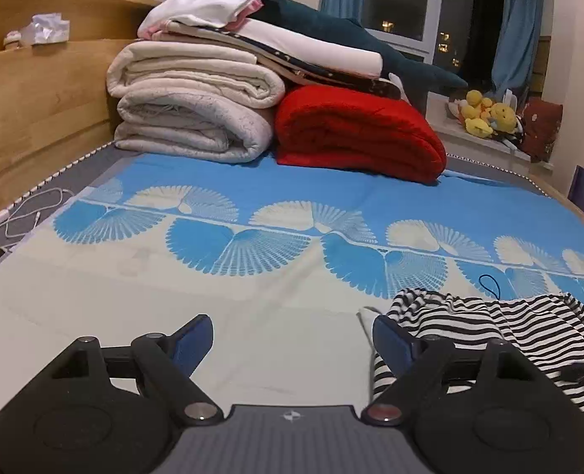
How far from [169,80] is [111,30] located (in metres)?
0.376

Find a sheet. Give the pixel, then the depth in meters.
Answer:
[261, 182], 0.838 meters

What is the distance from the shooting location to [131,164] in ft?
2.784

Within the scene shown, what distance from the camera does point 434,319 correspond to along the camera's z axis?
1.338 ft

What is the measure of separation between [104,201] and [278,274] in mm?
475

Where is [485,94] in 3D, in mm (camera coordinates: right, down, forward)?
(1390, -1038, 1754)

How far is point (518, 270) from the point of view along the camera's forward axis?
23.56 inches

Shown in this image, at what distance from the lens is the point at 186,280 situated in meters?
0.469

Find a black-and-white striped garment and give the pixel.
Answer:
(492,333)

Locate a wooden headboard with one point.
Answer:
(30, 91)

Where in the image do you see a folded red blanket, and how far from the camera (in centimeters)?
(358, 132), 89.8 centimeters

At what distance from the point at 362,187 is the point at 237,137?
0.411m

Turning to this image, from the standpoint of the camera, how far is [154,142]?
0.932m

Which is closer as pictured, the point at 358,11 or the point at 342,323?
the point at 342,323

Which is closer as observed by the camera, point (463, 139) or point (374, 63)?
point (374, 63)

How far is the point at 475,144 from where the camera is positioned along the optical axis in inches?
53.56

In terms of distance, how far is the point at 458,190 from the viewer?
0.998 metres

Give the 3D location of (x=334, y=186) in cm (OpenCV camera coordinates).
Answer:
(11.9, -14.3, 86.8)

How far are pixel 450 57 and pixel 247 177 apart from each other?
6.680 ft

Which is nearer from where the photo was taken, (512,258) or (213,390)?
(213,390)

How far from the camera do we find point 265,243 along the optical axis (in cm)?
58.5
